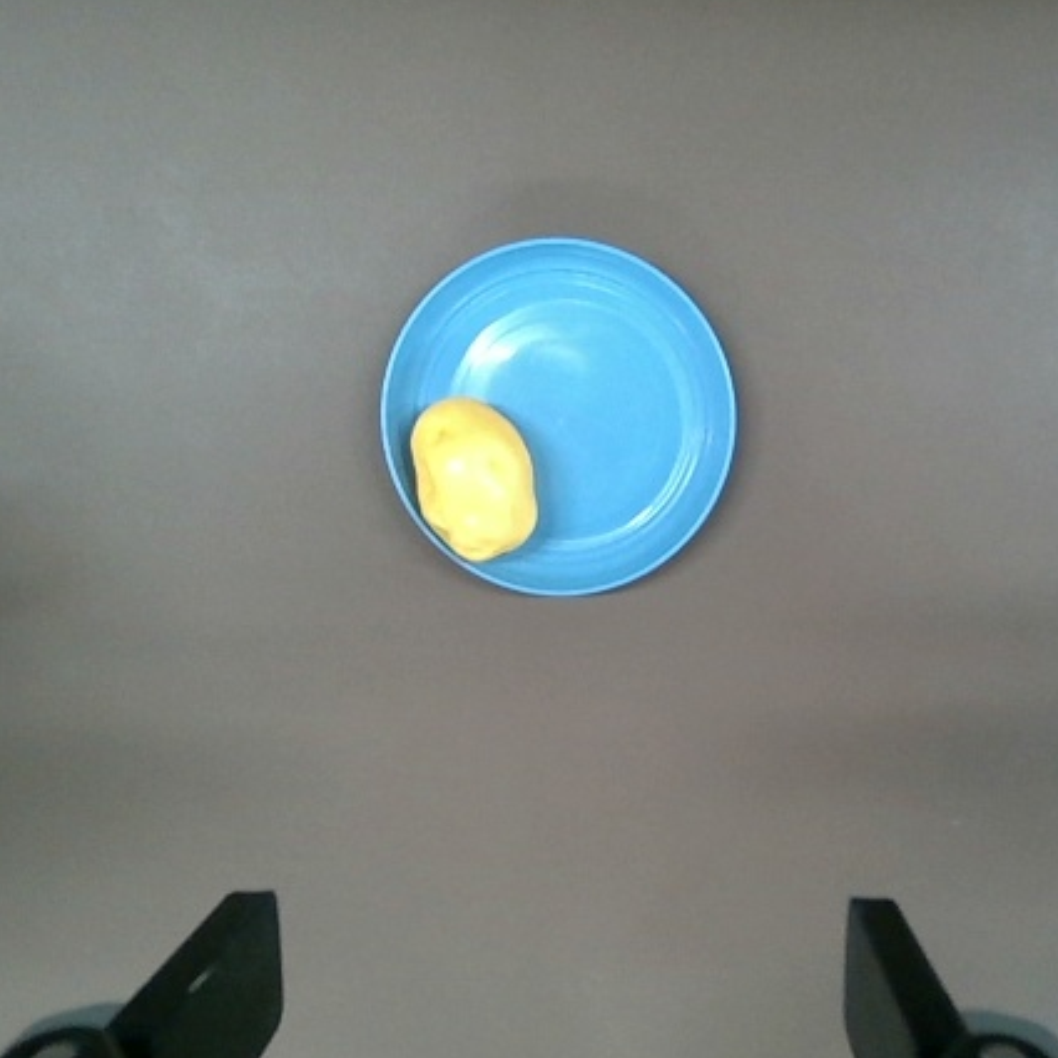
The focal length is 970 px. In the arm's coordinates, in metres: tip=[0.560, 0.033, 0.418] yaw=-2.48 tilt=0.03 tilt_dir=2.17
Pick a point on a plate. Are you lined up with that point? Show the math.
Plate: at (561, 329)
Where the gripper would land: (612, 568)
Offset right in the picture ≈ -0.028 m
Offset up in the picture ≈ 0.137 m
Picture right, in the arm's axes = (cos(yaw), sin(yaw)) = (cos(-2.48), sin(-2.48)) = (-0.789, -0.614)
Picture up, in the arm's axes = (-sin(yaw), cos(yaw)) = (0.614, -0.789)
Move = offset right × picture right + offset up × picture up = -0.028 × (-0.789, -0.614) + 0.137 × (0.614, -0.789) = (0.106, -0.091) m
New position = tip + move = (0.560, 0.033) + (0.106, -0.091) = (0.666, -0.058) m
Length of the move = √(0.106² + (-0.091)²) = 0.140 m
Lined up (within 0.02 m)? 0.140 ≥ 0.02, so no
